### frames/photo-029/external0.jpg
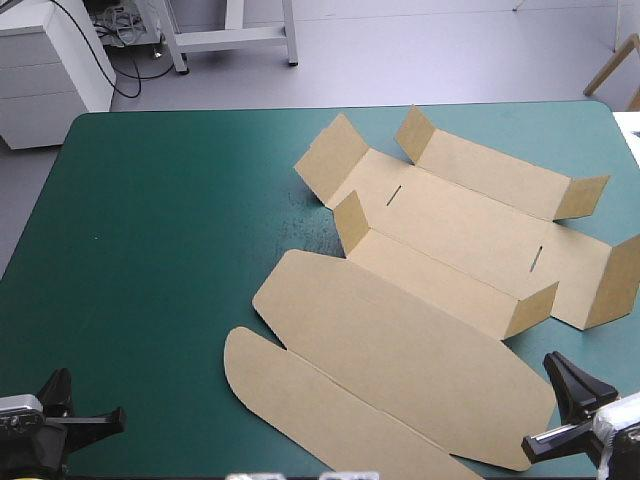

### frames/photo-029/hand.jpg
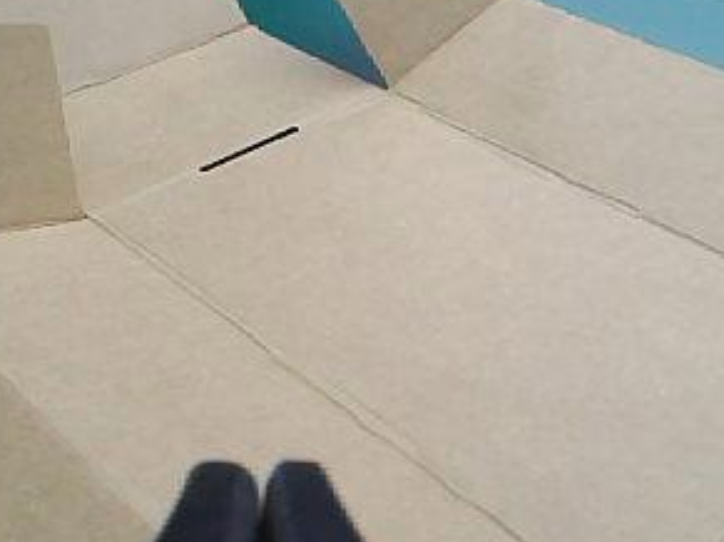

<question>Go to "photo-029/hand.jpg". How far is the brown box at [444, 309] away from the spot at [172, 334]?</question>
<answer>Around 10.6 cm</answer>
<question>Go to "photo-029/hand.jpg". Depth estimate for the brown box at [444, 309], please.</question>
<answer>Around 48.2 cm</answer>
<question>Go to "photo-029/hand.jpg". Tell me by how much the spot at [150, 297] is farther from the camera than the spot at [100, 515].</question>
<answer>Around 9.2 cm</answer>
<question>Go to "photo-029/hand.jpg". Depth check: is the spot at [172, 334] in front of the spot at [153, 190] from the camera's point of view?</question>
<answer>Yes</answer>
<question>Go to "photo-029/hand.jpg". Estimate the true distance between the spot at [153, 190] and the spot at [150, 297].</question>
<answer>Around 7.8 cm</answer>
